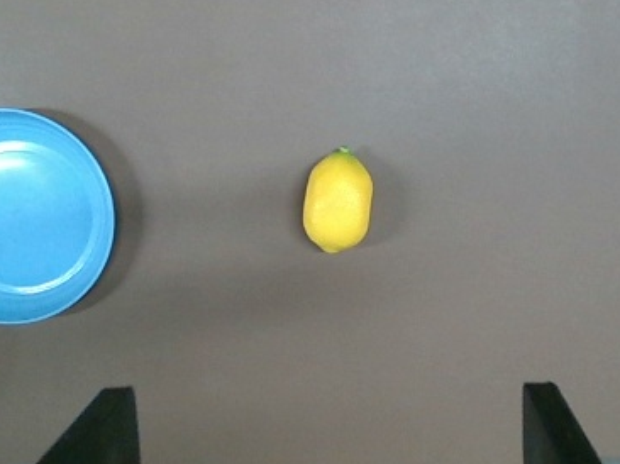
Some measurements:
In this image, how far are the gripper's fingertips from the lemon?
(1) 129.4 centimetres
(2) 86.3 centimetres
(3) 57.6 centimetres
(4) 38.4 centimetres

4

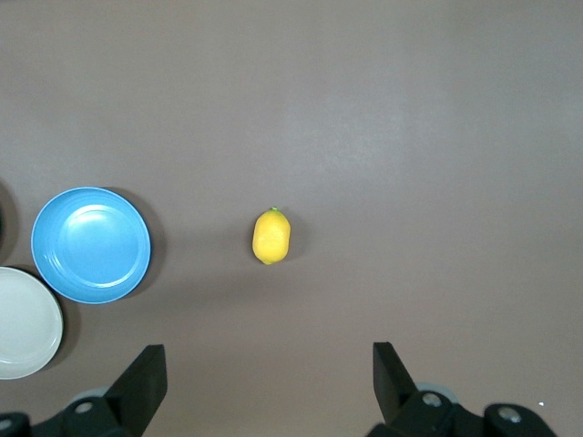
In this image, how far are the gripper's fingertips from the lemon?
(1) 67.6 centimetres
(2) 212.5 centimetres
(3) 38.1 centimetres
(4) 119.9 centimetres

3

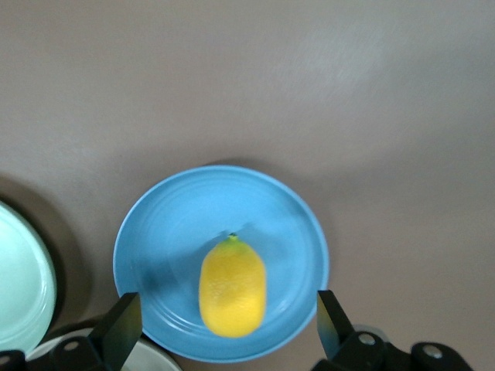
In this image, how far are the gripper's fingertips from the blue plate at (191, 210)?
(1) 4.4 centimetres
(2) 2.6 centimetres
(3) 12.5 centimetres
(4) 7.4 centimetres

3

